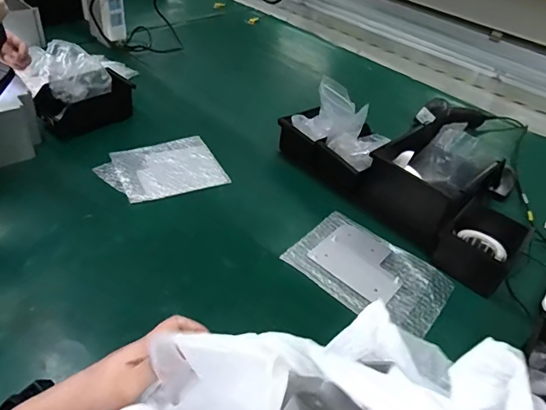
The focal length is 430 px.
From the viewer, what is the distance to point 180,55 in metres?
1.159

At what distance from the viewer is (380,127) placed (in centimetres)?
142.4

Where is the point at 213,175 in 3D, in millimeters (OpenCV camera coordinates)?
(-112, -56, 794)

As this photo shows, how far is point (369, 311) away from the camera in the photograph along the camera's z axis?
0.402 m

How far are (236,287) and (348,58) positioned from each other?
1.038m

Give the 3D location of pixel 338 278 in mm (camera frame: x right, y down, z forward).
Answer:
(97, 107, 639)

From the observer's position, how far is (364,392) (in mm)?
256

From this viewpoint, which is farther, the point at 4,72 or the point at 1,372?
the point at 4,72

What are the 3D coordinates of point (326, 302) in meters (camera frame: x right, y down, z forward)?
(0.073, 0.131, 0.593)

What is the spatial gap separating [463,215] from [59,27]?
4.047 ft

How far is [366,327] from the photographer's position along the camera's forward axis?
0.385 m

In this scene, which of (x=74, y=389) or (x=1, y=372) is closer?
(x=74, y=389)

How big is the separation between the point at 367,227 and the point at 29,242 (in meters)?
0.536

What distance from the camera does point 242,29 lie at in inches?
54.17

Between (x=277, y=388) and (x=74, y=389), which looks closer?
(x=277, y=388)

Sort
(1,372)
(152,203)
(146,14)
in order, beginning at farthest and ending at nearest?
(146,14) > (152,203) > (1,372)

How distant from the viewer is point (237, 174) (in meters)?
0.806

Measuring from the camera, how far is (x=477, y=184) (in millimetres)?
714

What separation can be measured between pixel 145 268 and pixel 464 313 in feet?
1.499

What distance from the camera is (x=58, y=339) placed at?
1.759 ft

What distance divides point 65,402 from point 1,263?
35.8 cm

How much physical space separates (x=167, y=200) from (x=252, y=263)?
0.205 meters

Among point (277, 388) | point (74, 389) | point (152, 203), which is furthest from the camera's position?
point (152, 203)
